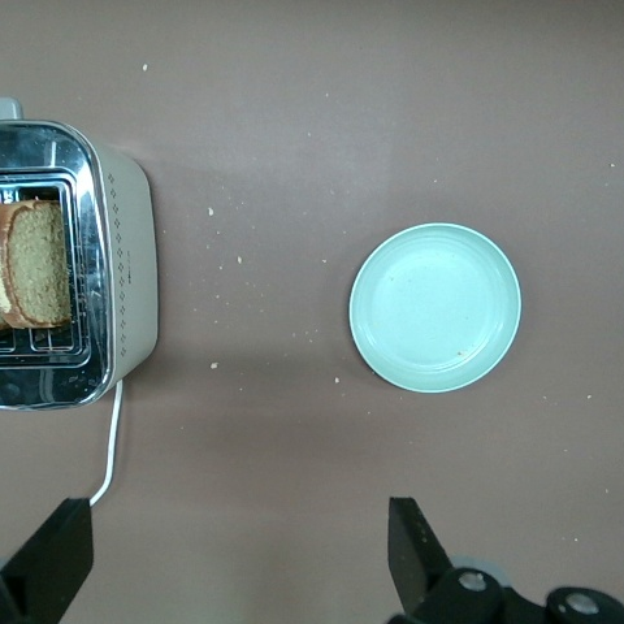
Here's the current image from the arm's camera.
Prompt: tcp to the bread slice seen at (25,237) along the approach axis, how far
Response: about 244 mm

Prompt: tcp to the toaster seen at (7,159) along the approach axis, how far
Response: about 262 mm

Prompt: Right or left: which way to slide the gripper toward the bread slice seen at (25,237)?
Response: left

Prompt: Is the toaster seen at (7,159) on the left or right of the gripper as seen in the photo?
Response: left

